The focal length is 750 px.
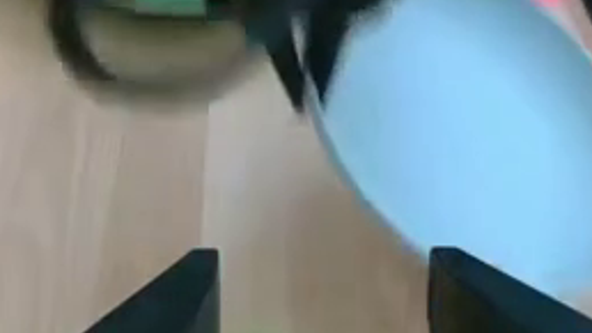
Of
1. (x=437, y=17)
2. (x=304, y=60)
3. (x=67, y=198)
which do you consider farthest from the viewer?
(x=437, y=17)

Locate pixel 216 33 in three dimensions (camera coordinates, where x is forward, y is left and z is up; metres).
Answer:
(0.481, 0.052, 0.087)

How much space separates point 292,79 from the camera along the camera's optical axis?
0.328 metres

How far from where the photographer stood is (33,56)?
431 mm

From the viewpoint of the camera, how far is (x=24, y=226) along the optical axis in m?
0.359

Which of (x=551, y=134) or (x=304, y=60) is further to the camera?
(x=551, y=134)

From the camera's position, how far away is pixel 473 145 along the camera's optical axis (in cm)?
38.5

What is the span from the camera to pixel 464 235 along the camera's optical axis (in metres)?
0.342

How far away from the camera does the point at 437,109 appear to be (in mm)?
390

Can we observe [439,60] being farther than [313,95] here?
Yes

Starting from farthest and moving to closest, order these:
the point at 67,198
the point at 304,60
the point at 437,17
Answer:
the point at 437,17, the point at 67,198, the point at 304,60

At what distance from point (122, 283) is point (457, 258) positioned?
0.275 metres

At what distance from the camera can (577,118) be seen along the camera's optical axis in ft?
1.336

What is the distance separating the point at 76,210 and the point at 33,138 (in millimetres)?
53

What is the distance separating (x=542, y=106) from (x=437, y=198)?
0.334 feet

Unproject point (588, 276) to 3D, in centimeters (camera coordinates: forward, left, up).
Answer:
(34.1, -13.0, -4.9)

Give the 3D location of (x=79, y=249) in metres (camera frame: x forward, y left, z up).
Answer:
(0.360, 0.107, -0.040)

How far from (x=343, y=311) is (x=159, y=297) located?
297 millimetres

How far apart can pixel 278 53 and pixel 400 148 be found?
0.084 m

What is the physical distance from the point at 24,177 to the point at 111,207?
0.158 feet

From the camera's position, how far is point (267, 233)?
15.50 inches

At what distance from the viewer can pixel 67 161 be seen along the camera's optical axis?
15.37 inches

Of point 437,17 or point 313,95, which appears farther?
point 437,17
